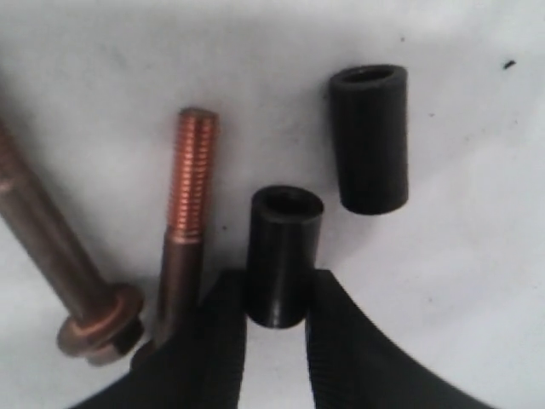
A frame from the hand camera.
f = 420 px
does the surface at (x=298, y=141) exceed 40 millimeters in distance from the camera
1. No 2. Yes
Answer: 2. Yes
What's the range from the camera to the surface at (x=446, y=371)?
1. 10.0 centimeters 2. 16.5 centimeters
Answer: 2. 16.5 centimeters
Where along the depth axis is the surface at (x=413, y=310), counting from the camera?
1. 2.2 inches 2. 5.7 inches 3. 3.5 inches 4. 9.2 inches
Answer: 2. 5.7 inches
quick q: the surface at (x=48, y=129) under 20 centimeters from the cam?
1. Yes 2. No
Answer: 1. Yes
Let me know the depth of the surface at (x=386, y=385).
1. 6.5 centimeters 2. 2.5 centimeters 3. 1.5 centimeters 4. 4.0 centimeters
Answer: 1. 6.5 centimeters
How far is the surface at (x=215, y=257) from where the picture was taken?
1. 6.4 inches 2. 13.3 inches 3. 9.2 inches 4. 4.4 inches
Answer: 4. 4.4 inches
